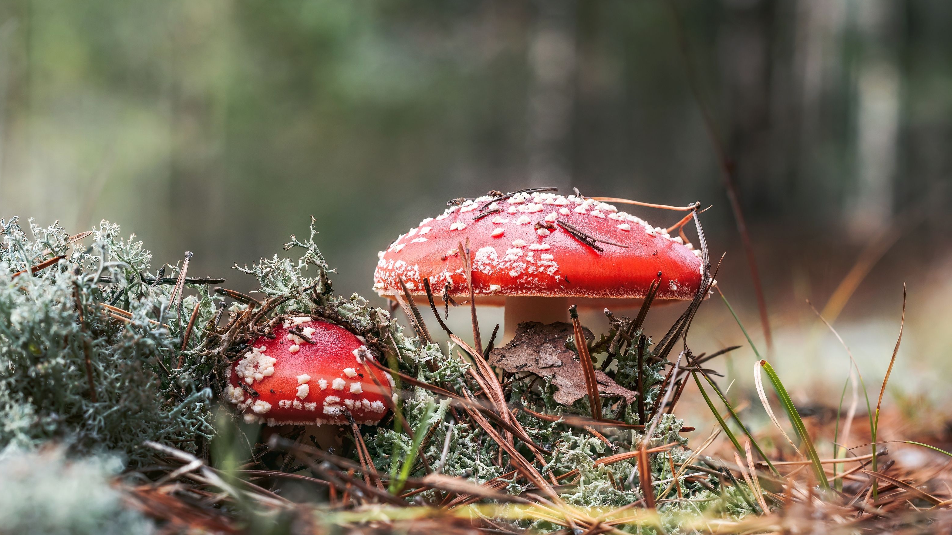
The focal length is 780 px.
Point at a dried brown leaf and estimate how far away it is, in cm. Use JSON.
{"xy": [553, 361], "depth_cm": 28.3}
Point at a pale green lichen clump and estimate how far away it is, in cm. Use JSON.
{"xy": [62, 340], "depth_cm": 20.9}
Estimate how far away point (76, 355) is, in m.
0.214
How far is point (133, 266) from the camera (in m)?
0.252
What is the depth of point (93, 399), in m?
0.213
